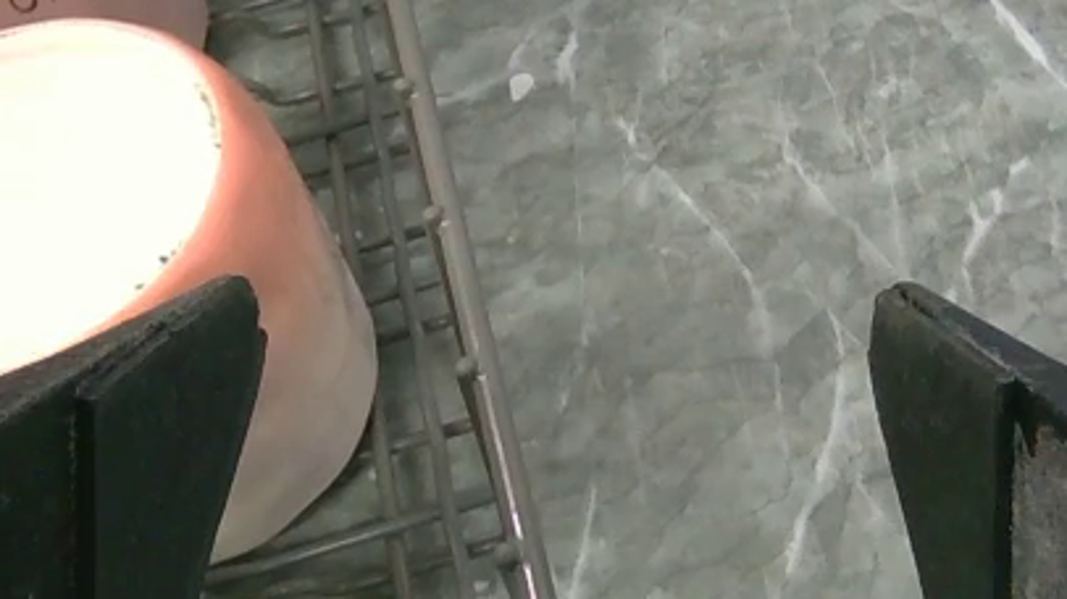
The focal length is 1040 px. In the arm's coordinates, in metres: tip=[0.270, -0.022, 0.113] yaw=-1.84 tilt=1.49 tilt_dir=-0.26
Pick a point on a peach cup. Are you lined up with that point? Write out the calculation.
Peach cup: pixel (30, 208)
Spot straight below the gripper: (599, 521)
Error right in the picture ~ -0.093 m
Error up in the picture ~ 0.020 m
Picture right, in the arm's axes = (cos(yaw), sin(yaw)) = (cos(-1.84), sin(-1.84)) = (-0.266, -0.964)
Picture up, in the arm's axes = (-sin(yaw), cos(yaw)) = (0.964, -0.266)
Move = error right * picture right + error up * picture up = -0.093 * (-0.266, -0.964) + 0.020 * (0.964, -0.266) = (0.044, 0.084) m
New position = tip + move = (0.270, -0.022) + (0.044, 0.084) = (0.314, 0.062) m
Length of the move = sqrt(0.044**2 + 0.084**2) = 0.095 m
Lined up (within 0.02 m)? 0.095 >= 0.02, so no
